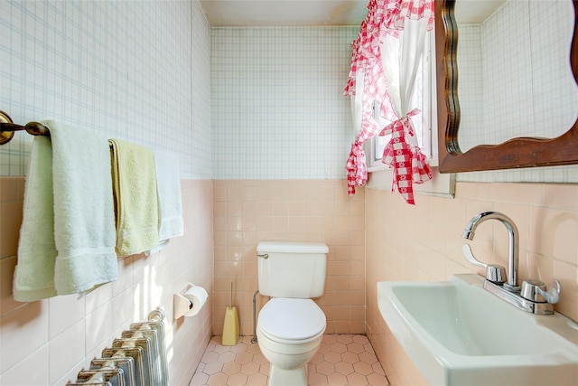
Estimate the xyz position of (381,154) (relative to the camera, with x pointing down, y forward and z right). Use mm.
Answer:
(-272, 1977, 648)

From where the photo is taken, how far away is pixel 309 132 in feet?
7.26

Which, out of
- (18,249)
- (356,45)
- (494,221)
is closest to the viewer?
(18,249)

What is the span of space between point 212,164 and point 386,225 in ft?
4.46

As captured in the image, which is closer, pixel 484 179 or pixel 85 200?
pixel 85 200

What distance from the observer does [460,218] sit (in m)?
1.05

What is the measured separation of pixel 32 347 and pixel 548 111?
4.42 feet

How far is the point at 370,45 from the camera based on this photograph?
1685 mm

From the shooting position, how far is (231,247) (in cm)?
221

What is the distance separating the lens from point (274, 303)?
5.95ft

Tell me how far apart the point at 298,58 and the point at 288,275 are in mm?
1645

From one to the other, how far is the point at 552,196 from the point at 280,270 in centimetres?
159

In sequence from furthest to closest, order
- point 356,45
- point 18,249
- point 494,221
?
point 356,45 > point 494,221 > point 18,249

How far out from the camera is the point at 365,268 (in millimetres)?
2197

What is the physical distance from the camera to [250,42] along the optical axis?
87.0 inches

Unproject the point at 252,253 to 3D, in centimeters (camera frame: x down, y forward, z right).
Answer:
(47, 221, -29)

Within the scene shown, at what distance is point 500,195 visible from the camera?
2.79ft

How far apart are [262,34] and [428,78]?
1459 mm

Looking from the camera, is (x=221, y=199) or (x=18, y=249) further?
(x=221, y=199)

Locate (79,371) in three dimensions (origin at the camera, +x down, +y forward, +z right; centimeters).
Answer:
(54, 85, -63)

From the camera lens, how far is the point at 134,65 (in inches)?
46.8

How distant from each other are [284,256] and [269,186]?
554 millimetres
